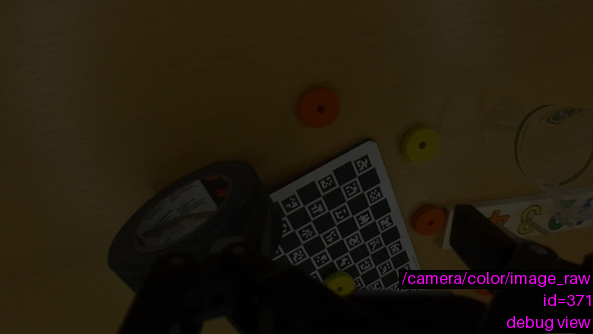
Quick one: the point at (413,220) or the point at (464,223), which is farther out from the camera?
the point at (413,220)
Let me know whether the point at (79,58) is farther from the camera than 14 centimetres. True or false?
true
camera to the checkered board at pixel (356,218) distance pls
approx. 35.2 centimetres
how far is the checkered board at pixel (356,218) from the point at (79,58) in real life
approx. 27.7 centimetres
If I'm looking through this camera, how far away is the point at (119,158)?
approx. 28.9 centimetres
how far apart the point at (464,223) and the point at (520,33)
approx. 26.0 centimetres
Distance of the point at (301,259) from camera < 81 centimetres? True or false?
true
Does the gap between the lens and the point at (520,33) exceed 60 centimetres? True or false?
false
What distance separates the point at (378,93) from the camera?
approx. 31.1 centimetres
